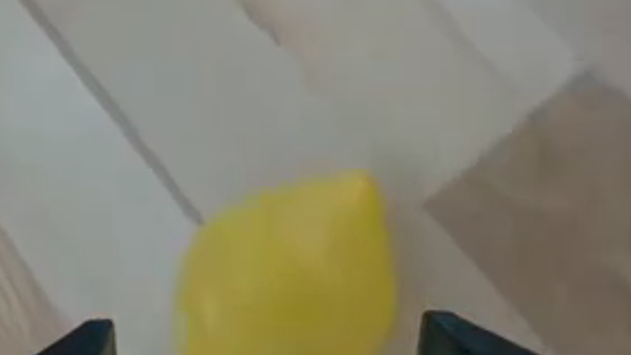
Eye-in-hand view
foreground pick, the surface at (41,221) vs the surface at (324,194): the surface at (324,194)
extra camera distance the surface at (555,171) compared to the surface at (209,351): 26 mm
the surface at (39,66) camera distance: 194 mm
estimated depth of the surface at (355,102): 177 mm
the surface at (342,88) depth (from camera): 178 mm
dist the surface at (41,221) to the surface at (342,88): 86 mm
estimated 3D distance, the surface at (355,102) to the surface at (39,66): 88 mm
